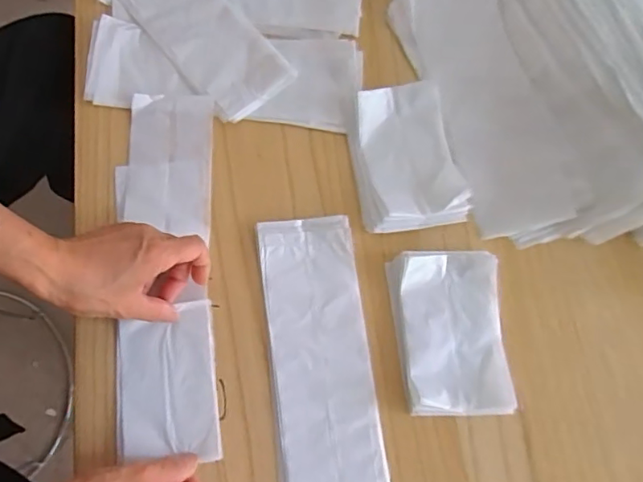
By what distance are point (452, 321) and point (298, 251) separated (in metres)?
0.14

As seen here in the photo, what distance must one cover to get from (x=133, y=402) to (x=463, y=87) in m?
0.41

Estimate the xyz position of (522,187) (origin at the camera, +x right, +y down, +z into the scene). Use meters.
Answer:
(0.171, -0.050, 0.513)

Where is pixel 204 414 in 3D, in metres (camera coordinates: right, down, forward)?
(-0.096, 0.138, 0.432)

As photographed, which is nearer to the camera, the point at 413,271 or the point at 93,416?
the point at 93,416

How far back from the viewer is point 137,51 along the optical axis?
48.5 centimetres

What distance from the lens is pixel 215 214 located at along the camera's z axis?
472 millimetres

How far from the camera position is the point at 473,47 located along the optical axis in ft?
1.72

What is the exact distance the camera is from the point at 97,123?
46.4 centimetres

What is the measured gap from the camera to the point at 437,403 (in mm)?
454

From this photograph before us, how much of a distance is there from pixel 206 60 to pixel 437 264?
0.909 ft

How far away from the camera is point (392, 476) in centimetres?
44.9

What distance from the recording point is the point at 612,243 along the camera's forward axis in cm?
51.4

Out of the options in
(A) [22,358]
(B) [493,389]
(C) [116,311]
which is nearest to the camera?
(C) [116,311]

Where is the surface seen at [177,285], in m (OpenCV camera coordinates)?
(-0.122, 0.036, 0.437)

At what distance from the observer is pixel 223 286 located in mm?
458

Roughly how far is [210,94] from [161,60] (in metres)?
0.06

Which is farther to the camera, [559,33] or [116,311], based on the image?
[559,33]

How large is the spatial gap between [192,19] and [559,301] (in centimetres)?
41.5

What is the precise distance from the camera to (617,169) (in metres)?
0.49

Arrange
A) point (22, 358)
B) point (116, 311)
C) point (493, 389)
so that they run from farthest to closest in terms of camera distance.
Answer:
point (22, 358) → point (493, 389) → point (116, 311)

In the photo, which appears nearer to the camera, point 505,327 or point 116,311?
point 116,311

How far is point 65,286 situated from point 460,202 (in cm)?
33.1
